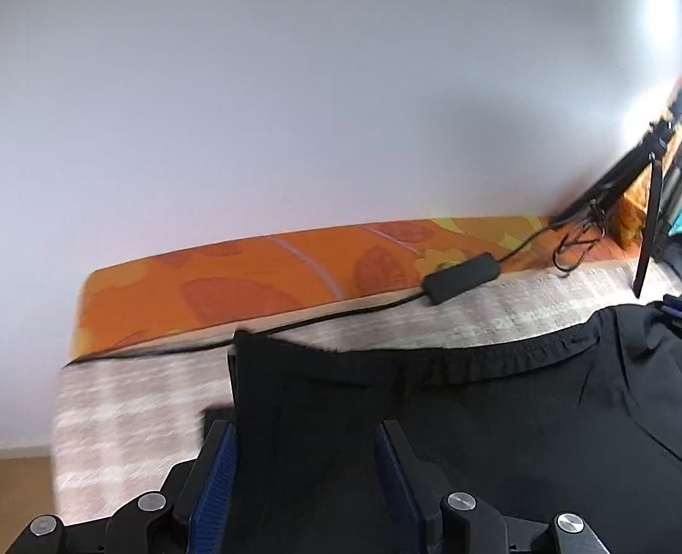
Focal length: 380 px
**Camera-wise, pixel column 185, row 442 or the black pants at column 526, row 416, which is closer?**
Pixel column 185, row 442 is closer to the camera.

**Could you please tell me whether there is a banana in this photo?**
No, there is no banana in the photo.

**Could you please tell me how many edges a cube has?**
A cube has 12 edges.

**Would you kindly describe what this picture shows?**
A gripper is positioned over a dark garment lying on a checked cover, with a patterned orange fabric, a black cable and a tripod-like stand near a pale wall.

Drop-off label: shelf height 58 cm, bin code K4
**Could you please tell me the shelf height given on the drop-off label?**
The shelf height on the label is 58 cm.

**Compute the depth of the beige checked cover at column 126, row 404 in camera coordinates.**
I'd say 17.6cm.

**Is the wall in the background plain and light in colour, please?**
Yes, it is.

